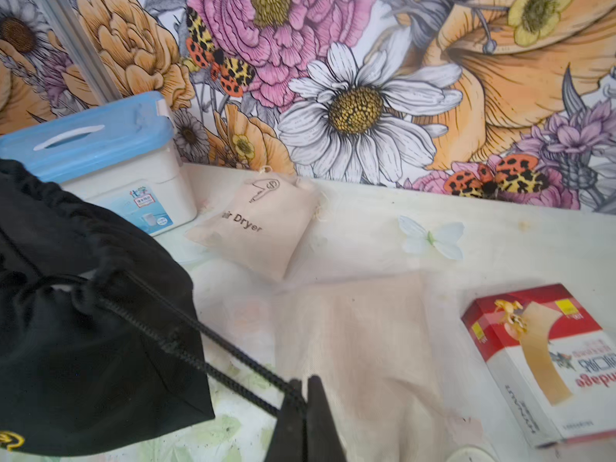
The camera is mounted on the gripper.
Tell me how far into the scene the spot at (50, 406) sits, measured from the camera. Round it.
About 0.12 meters.

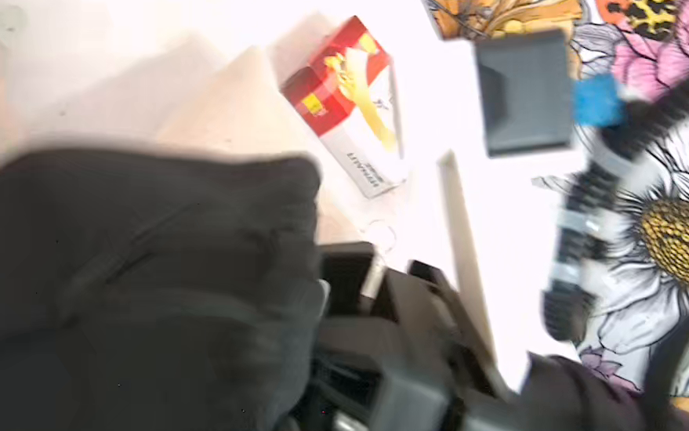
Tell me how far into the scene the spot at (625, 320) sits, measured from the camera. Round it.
About 0.72 meters.

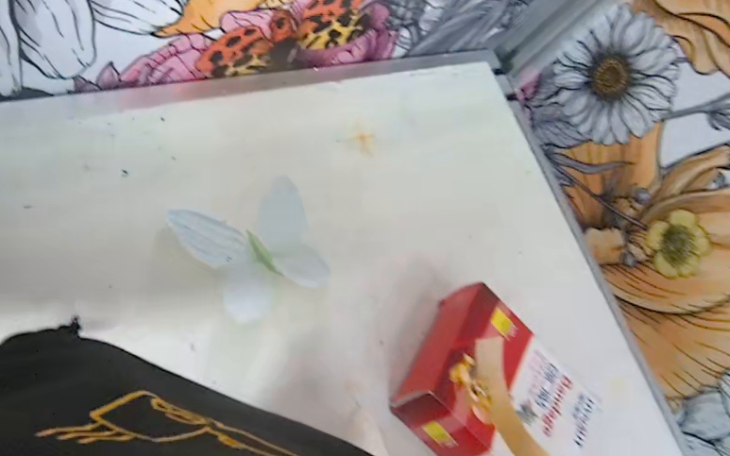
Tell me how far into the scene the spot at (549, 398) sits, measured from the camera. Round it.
About 0.47 meters.

